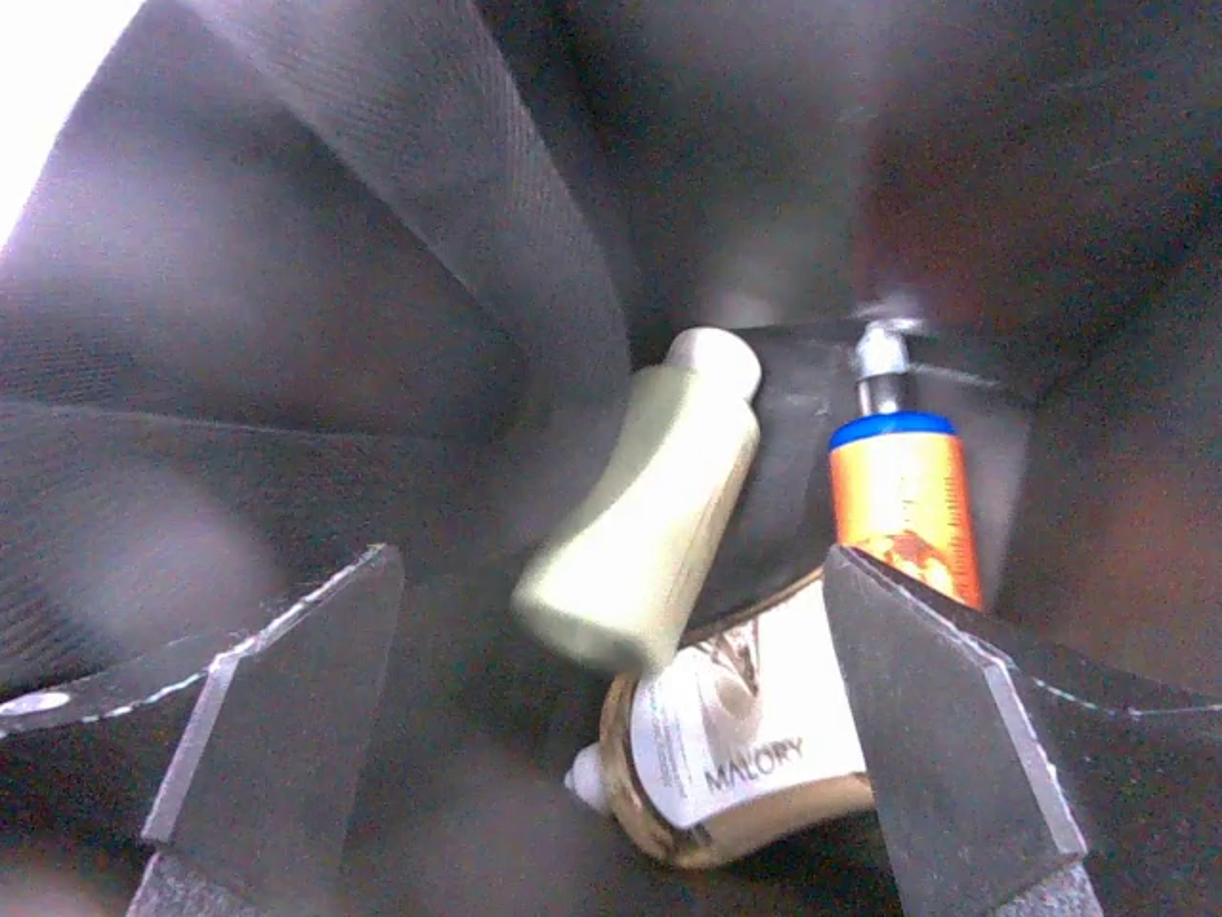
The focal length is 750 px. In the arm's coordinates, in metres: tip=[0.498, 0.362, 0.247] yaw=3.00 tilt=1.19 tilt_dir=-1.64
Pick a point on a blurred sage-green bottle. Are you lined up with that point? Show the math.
Blurred sage-green bottle: pixel (642, 526)
Going straight down, the gripper lands at: (691, 645)
Gap right in the image ~ -0.017 m
Gap up in the image ~ 0.048 m
Image right, in the arm's axes = (cos(yaw), sin(yaw)) = (cos(3.00), sin(3.00)) = (-0.990, 0.141)
Image up, in the arm's axes = (-sin(yaw), cos(yaw)) = (-0.141, -0.990)
Move = gap right * image right + gap up * image up = -0.017 * (-0.990, 0.141) + 0.048 * (-0.141, -0.990) = (0.010, -0.050) m
Goal = tip + move = (0.498, 0.362) + (0.010, -0.050) = (0.508, 0.312) m
Length of the move = sqrt(0.010**2 + (-0.050)**2) = 0.051 m
Lined up (within 0.02 m)? 0.051 >= 0.02, so no
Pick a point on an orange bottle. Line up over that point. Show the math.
Orange bottle: pixel (902, 501)
Going straight down, the gripper lands at: (691, 645)
Gap right in the image ~ 0.095 m
Gap up in the image ~ 0.058 m
Image right, in the arm's axes = (cos(yaw), sin(yaw)) = (cos(3.00), sin(3.00)) = (-0.990, 0.141)
Image up, in the arm's axes = (-sin(yaw), cos(yaw)) = (-0.141, -0.990)
Move = gap right * image right + gap up * image up = 0.095 * (-0.990, 0.141) + 0.058 * (-0.141, -0.990) = (-0.102, -0.044) m
Goal = tip + move = (0.498, 0.362) + (-0.102, -0.044) = (0.396, 0.318) m
Length of the move = sqrt((-0.102)**2 + (-0.044)**2) = 0.111 m
Lined up already (within 0.02 m)? 0.111 >= 0.02, so no
